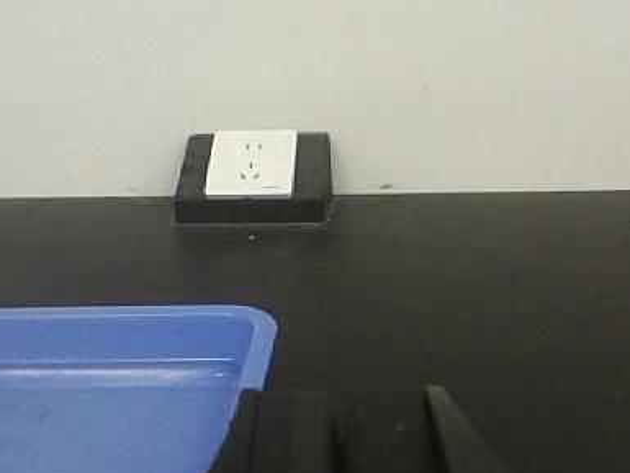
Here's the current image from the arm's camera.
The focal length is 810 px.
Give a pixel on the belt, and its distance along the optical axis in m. I can't tell, because I don't see any belt.
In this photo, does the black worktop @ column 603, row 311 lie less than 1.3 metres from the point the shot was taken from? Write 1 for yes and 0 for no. 1
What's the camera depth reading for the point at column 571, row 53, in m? 0.789 metres
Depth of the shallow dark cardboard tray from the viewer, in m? I can't find the shallow dark cardboard tray in this picture.
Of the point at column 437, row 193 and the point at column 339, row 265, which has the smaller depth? the point at column 339, row 265
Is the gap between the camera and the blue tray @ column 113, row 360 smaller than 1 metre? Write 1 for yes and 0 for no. 1
